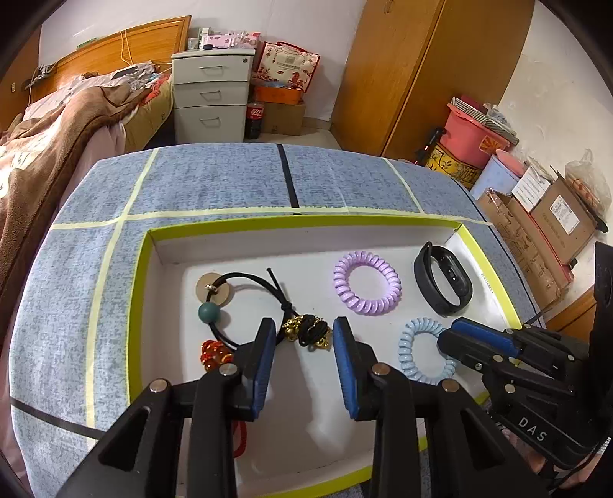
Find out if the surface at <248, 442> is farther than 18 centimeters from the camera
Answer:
no
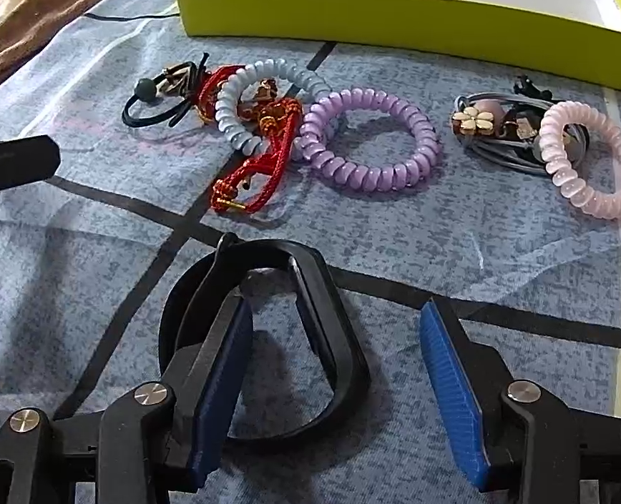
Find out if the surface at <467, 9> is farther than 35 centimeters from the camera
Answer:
no
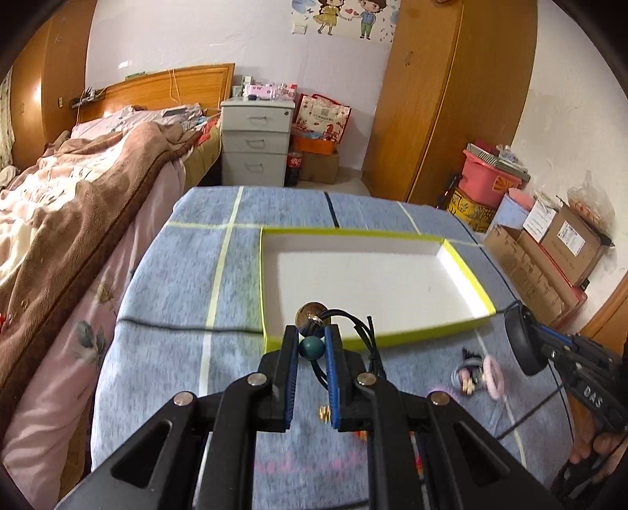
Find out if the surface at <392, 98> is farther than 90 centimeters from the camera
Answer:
yes
